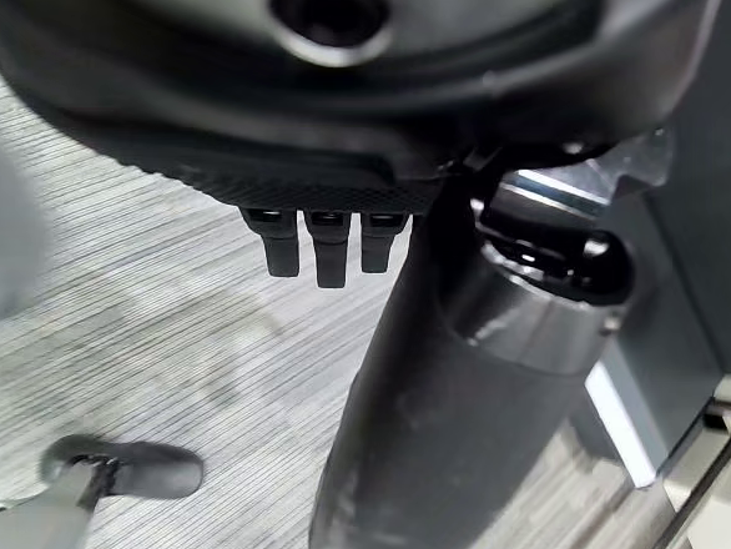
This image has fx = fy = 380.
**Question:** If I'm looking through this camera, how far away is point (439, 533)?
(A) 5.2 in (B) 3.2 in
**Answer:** B

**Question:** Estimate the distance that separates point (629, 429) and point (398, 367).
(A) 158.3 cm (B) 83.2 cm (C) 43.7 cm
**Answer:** B

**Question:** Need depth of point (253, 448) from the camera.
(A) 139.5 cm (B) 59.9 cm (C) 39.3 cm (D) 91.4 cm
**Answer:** B

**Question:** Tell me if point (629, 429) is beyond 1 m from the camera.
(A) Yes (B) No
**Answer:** B

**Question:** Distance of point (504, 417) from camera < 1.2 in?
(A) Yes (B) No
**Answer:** B

